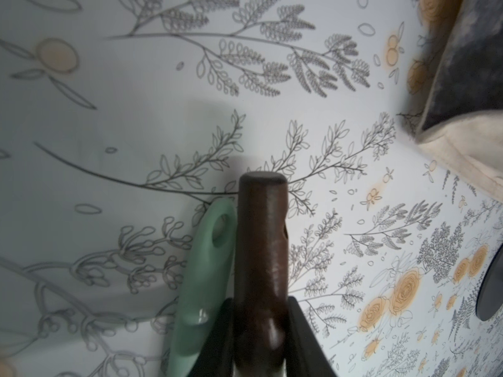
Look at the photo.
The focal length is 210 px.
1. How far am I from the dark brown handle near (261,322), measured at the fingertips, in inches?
About 1.0 in.
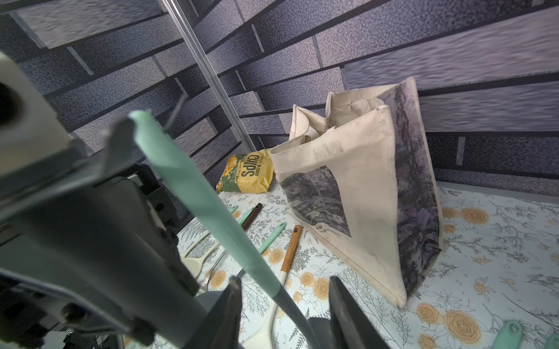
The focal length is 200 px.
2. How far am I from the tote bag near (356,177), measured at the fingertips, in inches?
About 8.9 in.
